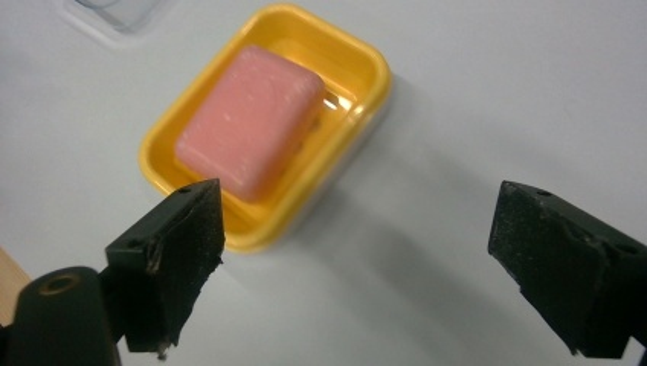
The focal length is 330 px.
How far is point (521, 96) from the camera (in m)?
0.20
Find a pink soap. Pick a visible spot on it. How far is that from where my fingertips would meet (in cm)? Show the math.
Where the fingertips would meet: at (349, 202), depth ≈ 11.2 cm
Pink soap: at (241, 138), depth ≈ 16.5 cm
Ahead = object depth - fingertip depth = 16.5 - 11.2 = 5.3 cm
Right of the fingertips ≈ -4.9 cm
Down from the fingertips ≈ -2.9 cm
Straight-line distance = sqrt(ahead^2 + right^2 + down^2) = sqrt(5.3^2 + (-4.9)^2 + (-2.9)^2) = 7.8 cm
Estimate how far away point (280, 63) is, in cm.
17.7
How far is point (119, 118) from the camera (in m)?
0.23
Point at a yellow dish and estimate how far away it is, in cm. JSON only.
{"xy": [284, 29], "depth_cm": 20.0}
